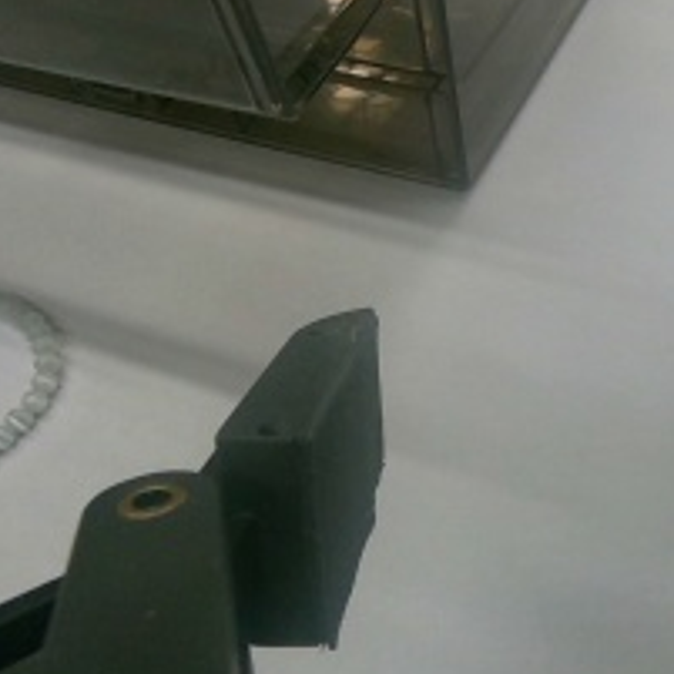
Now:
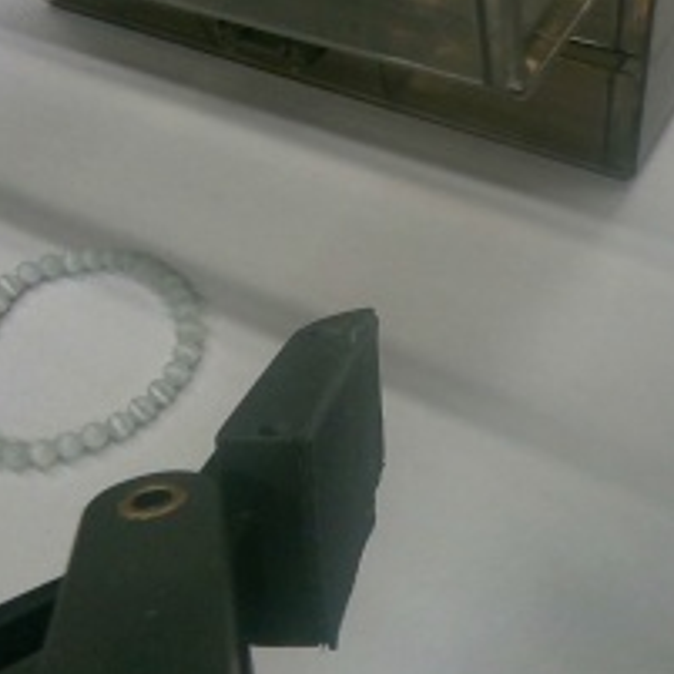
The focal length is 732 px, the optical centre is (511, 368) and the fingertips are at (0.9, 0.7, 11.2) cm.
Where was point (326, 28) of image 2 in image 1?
[150, 76]
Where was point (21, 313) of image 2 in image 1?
out of view
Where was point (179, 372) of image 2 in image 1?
[38, 400]
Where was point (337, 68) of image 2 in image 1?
[190, 109]
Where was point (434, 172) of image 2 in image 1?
[287, 198]
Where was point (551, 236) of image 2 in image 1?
[394, 248]
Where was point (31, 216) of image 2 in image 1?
out of view
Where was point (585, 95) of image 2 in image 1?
[410, 115]
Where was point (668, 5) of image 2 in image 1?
[468, 27]
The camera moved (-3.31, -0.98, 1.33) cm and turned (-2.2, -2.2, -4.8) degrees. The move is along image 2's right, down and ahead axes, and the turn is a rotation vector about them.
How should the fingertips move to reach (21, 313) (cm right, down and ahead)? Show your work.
Same point in image 1: out of view, so can't triangulate
Estimated depth ≈ 19.1 cm
Right of the camera = (x - centre x) * depth / focal length = (21 - 511) * 19.1 / 732 = -12.8 cm
Down from the camera = (y - centre y) * depth / focal length = (313 - 368) * 19.1 / 732 = -1.4 cm
Offset = (right, down, depth) - fingertips = (-12.8, -1.4, 19.1) - (0.9, 0.7, 11.2) = (-13.7, -2.1, 7.9) cm
Between the fingers? no
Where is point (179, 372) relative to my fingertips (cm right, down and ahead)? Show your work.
Same point in image 1: (38, 400)
Lens distortion: small
With the camera's turn undone = (38, 400) rotated by (2.2, 2.2, 4.8) degrees = (77, 334)
Parallax in x = 77 - 179 = -102 px
Pixels from centre = 77 - 511 = -434 px
Depth = (focal length * move right - pixels from centre * move ahead) / parallax = (732 * (-3.31) - (-434) * 1.33) / (-102) = (-2422.92 - (-577.22)) / (-102) = -1845.7 / (-102) = 18.1 cm
Right of the camera = (x - centre x) * depth / focal length = (179 - 511) * 18.1 / 732 = -8.2 cm
Down from the camera = (y - centre y) * depth / focal length = (372 - 368) * 18.1 / 732 = 0.1 cm
Offset = (right, down, depth) - fingertips = (-8.2, 0.1, 18.1) - (0.9, 0.7, 11.2) = (-9.1, -0.6, 6.9) cm
Between the fingers? no
